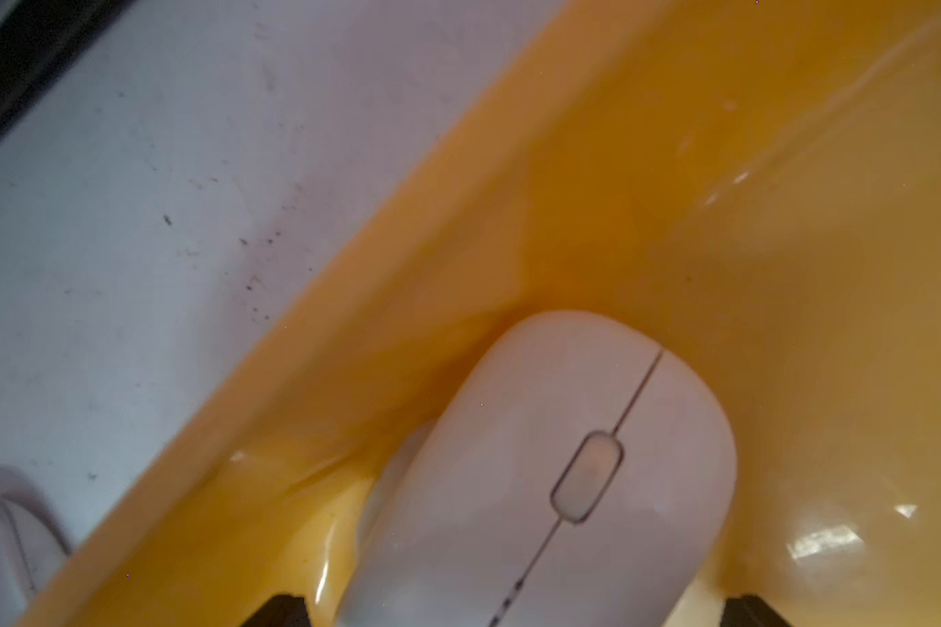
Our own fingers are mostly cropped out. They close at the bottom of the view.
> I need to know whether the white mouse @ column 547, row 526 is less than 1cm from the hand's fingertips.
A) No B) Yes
A
